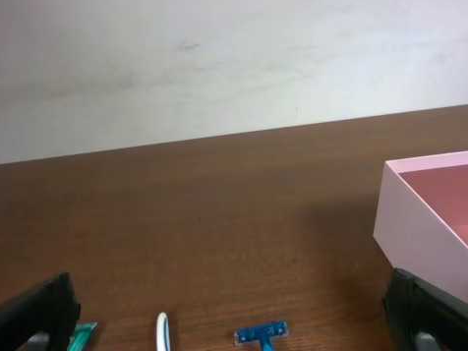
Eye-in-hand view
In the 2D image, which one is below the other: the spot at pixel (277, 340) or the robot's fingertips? The spot at pixel (277, 340).
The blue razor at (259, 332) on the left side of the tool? Nope.
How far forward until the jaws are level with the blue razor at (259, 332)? Approx. 10.1 cm.
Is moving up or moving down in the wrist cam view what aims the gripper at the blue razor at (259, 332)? Down.
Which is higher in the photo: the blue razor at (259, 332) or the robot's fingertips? The robot's fingertips.
